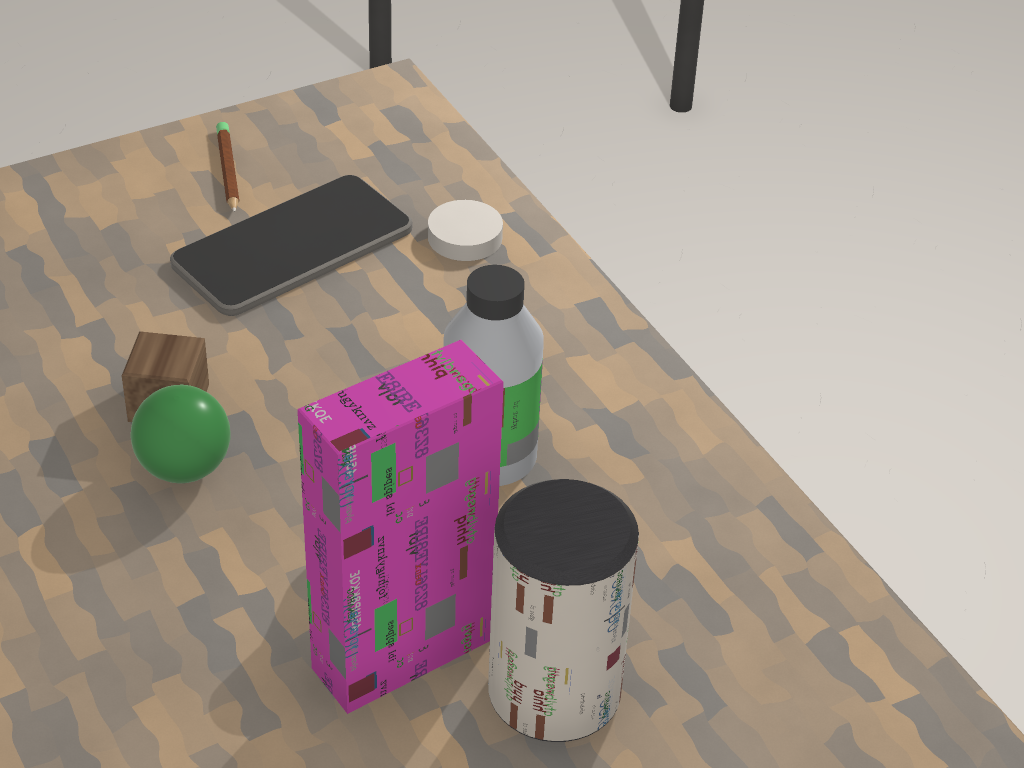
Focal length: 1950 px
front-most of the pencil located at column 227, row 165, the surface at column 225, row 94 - the pencil located at column 227, row 165
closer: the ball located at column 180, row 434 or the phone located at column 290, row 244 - the ball
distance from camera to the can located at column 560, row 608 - 87.7 cm
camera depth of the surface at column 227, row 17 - 254.0 cm
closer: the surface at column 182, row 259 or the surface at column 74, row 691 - the surface at column 74, row 691
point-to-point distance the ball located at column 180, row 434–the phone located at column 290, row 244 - 21.8 cm
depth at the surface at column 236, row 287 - 118.2 cm
